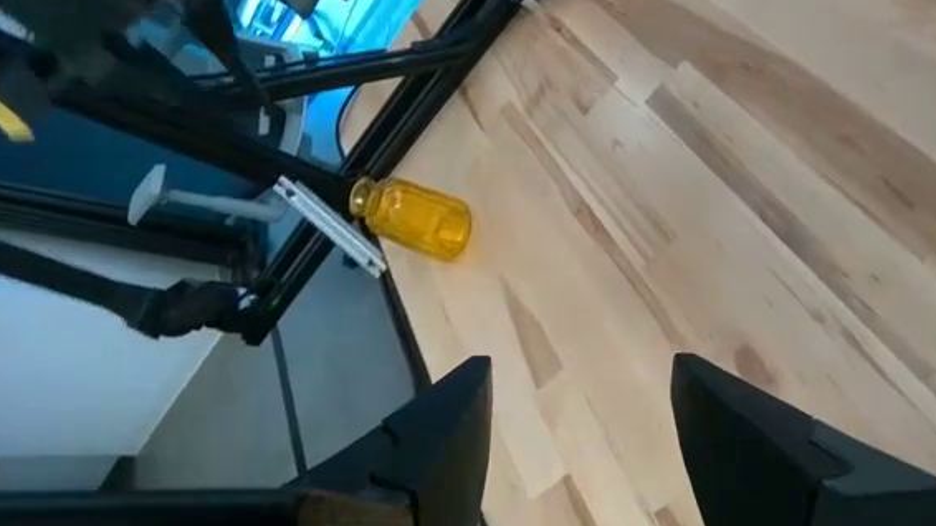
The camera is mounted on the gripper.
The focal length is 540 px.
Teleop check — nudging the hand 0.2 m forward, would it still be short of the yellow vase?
yes
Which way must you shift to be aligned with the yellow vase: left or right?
left
